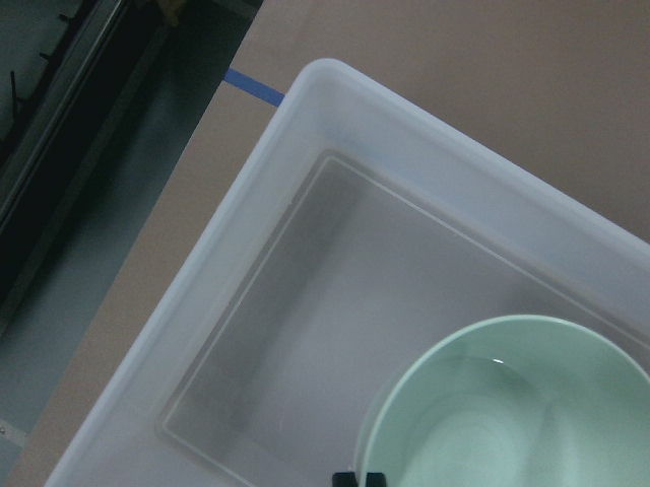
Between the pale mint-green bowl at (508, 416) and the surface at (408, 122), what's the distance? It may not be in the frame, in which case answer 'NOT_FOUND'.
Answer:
Roughly 15.4 cm.
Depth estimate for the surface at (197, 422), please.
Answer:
Roughly 30.6 cm.
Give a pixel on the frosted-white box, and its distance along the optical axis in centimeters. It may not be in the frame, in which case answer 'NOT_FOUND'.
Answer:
(334, 111), 27.3 cm
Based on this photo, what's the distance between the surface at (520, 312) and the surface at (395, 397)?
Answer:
Roughly 16.7 cm.
